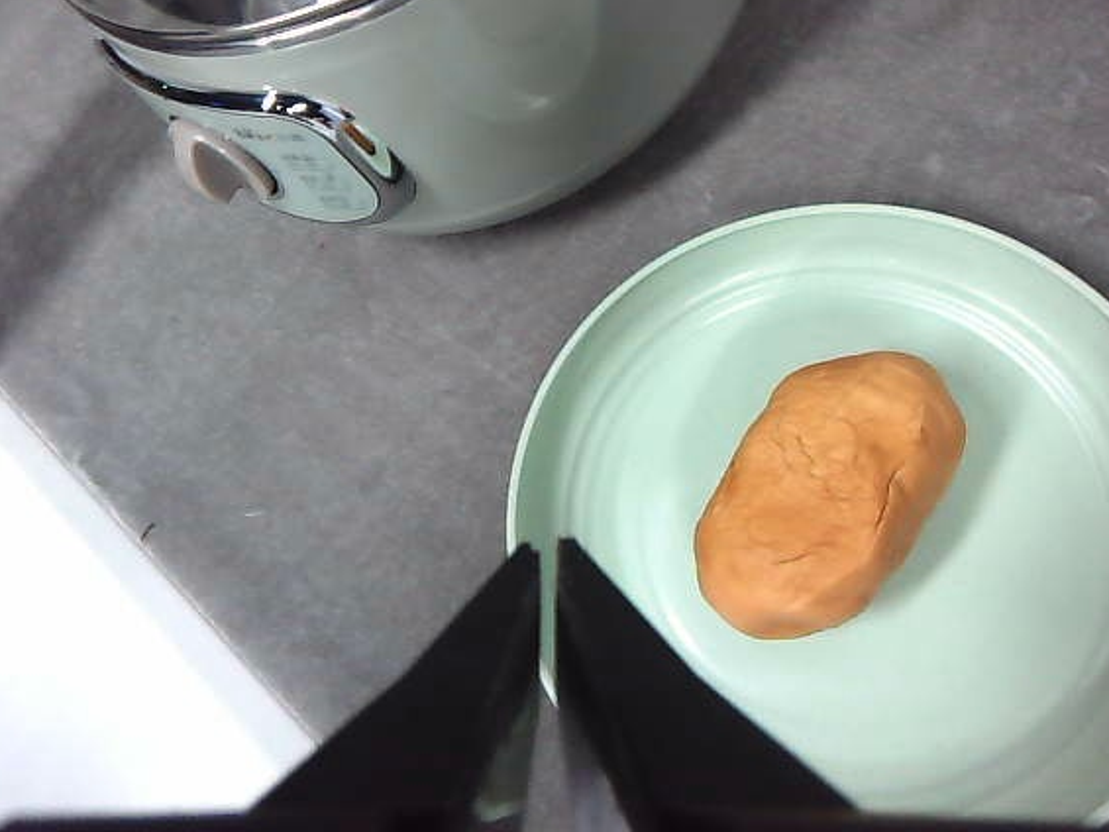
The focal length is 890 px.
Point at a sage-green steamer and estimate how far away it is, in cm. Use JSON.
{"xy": [491, 67], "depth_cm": 26.3}
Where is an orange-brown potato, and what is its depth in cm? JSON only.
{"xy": [833, 493], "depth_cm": 23.2}
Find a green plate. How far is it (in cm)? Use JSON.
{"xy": [646, 381], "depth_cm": 31.3}
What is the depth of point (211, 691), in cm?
34.0
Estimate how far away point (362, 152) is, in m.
0.28
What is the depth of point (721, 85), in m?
0.35
